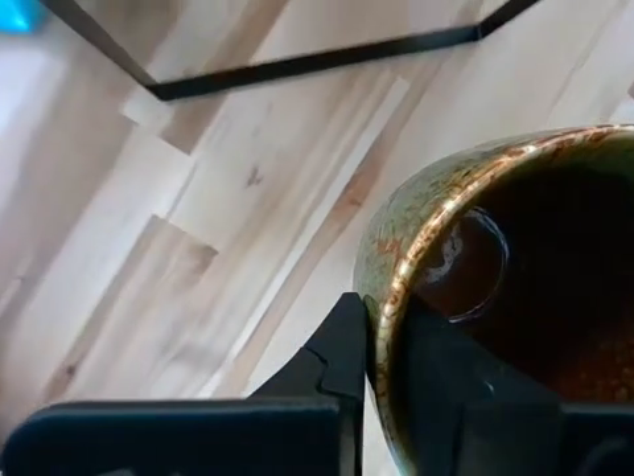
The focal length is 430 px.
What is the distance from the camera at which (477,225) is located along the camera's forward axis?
0.555 ft

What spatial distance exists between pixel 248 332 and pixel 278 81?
157mm

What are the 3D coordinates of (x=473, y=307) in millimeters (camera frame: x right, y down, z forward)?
(65, 29, 172)

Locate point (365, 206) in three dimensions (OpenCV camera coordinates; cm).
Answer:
(3.2, -2.0, 27.6)

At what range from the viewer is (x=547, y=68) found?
0.28 m

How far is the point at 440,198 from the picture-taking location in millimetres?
85

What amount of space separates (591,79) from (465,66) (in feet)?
0.32

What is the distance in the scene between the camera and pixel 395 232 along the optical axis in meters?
0.10

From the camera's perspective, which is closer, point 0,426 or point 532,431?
point 532,431

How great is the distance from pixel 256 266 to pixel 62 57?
0.16m

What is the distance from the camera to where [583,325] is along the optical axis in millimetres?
138

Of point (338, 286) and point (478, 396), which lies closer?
point (478, 396)

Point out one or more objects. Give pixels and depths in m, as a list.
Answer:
- brown mug [585,265]: 0.140 m

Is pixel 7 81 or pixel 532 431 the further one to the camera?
pixel 7 81

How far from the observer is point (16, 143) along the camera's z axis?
24.7 centimetres

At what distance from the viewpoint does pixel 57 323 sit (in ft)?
0.86

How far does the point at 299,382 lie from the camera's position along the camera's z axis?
63 millimetres

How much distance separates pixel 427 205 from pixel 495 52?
23.7cm
